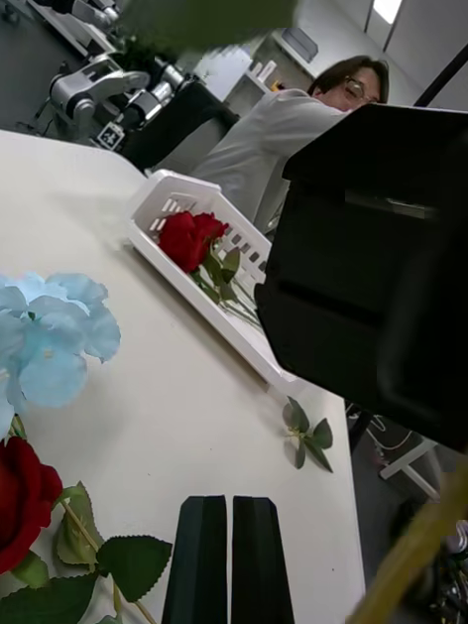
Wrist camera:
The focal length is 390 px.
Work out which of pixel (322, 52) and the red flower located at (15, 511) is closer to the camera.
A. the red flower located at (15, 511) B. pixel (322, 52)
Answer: A
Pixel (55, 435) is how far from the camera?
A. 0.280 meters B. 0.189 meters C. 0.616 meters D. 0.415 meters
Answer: A
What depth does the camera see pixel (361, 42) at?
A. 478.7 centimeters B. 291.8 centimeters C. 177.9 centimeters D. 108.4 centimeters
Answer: A
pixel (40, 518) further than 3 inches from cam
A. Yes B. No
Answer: A
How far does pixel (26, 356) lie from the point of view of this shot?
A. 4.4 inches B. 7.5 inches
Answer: B
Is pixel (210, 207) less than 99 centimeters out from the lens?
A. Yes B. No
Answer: A
